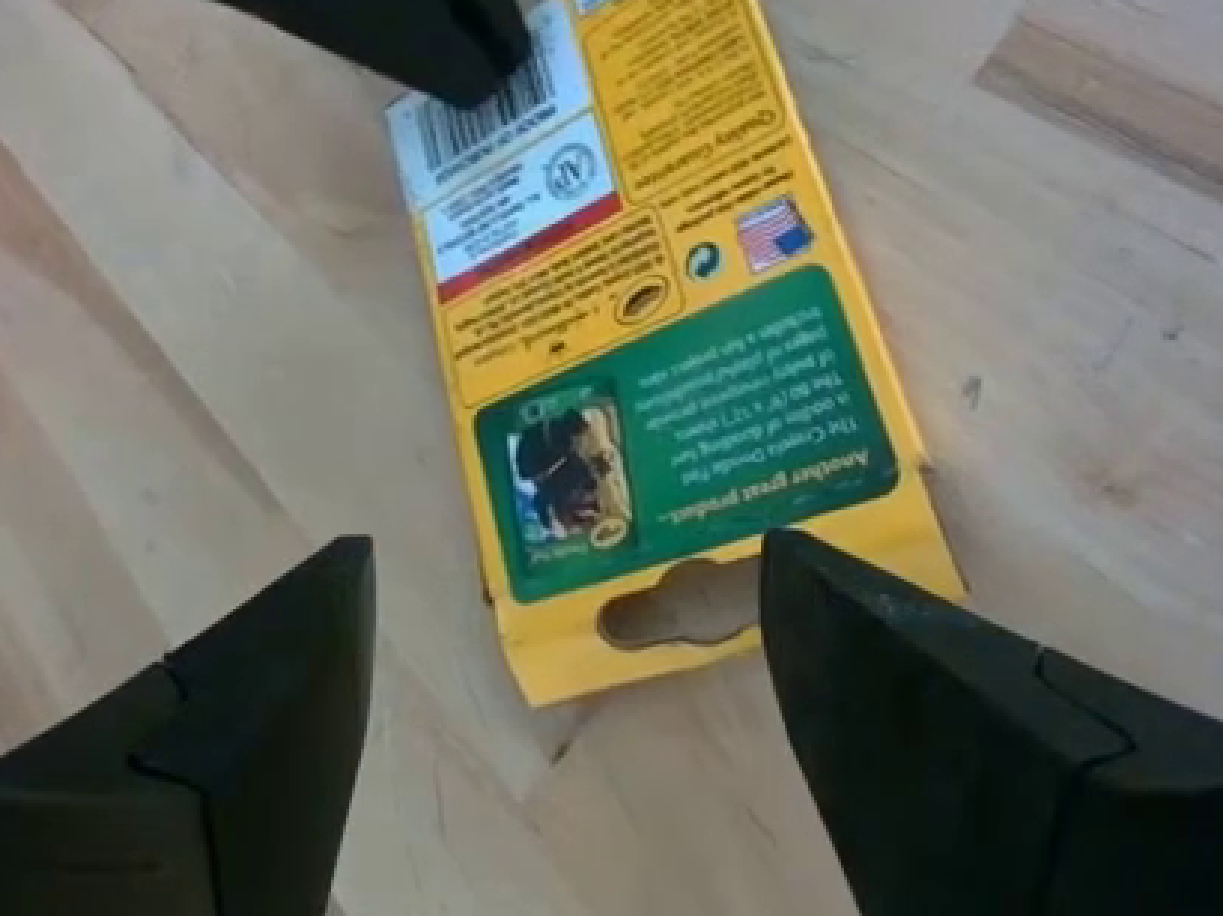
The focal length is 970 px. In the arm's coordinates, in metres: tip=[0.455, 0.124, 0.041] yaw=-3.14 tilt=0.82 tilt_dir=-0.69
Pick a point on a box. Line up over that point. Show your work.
Box: at (681, 413)
Spot straight below the gripper: (727, 578)
Error right in the image ≈ -0.007 m
Error up in the image ≈ 0.024 m
Image right, in the arm's axes = (cos(yaw), sin(yaw)) = (cos(-3.14), sin(-3.14)) = (-1.000, -0.002)
Image up, in the arm's axes = (-sin(yaw), cos(yaw)) = (0.002, -1.000)
Move = error right * image right + error up * image up = -0.007 * (-1.000, -0.002) + 0.024 * (0.002, -1.000) = (0.007, -0.024) m
Goal = tip + move = (0.455, 0.124) + (0.007, -0.024) = (0.462, 0.100) m
Distance to move = sqrt(0.007^2 + (-0.024)^2) = 0.025 m
Lined up before moving (within 0.02 m)? 0.025 >= 0.02, so no
